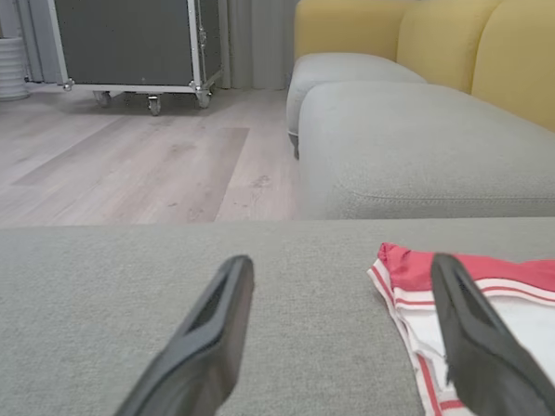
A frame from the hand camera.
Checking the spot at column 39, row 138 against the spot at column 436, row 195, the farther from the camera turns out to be the spot at column 39, row 138.
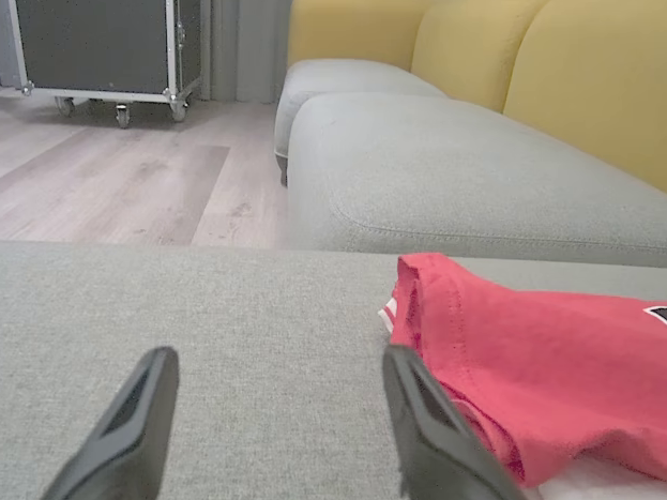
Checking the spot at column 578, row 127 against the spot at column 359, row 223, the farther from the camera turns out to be the spot at column 578, row 127.
